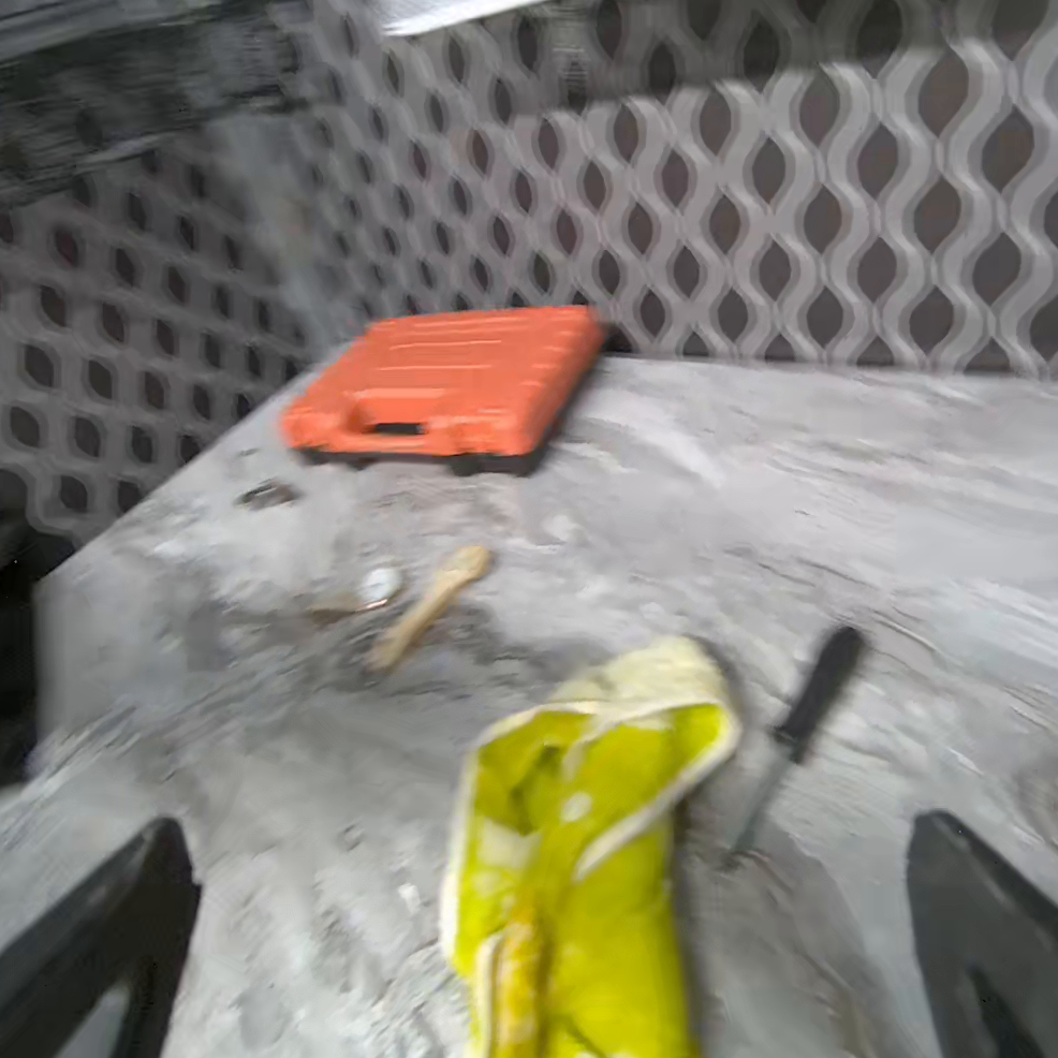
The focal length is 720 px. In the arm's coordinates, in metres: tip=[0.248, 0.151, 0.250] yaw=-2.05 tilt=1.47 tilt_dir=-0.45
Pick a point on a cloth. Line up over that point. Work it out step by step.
Cloth: pixel (570, 879)
Spot straight below the gripper: below the picture
Gap right in the picture: about -0.045 m
Gap up in the picture: about 0.111 m
Picture right, in the arm's axes = (cos(yaw), sin(yaw)) = (cos(-2.05), sin(-2.05)) = (-0.461, -0.887)
Picture up, in the arm's axes = (-sin(yaw), cos(yaw)) = (0.887, -0.461)
Move = gap right * picture right + gap up * picture up = -0.045 * (-0.461, -0.887) + 0.111 * (0.887, -0.461) = (0.119, -0.011) m
Goal = tip + move = (0.248, 0.151) + (0.119, -0.011) = (0.367, 0.140) m
Distance to move = sqrt(0.119^2 + (-0.011)^2) = 0.120 m
Lined up before the move (within 0.02 m)? 0.120 >= 0.02, so no
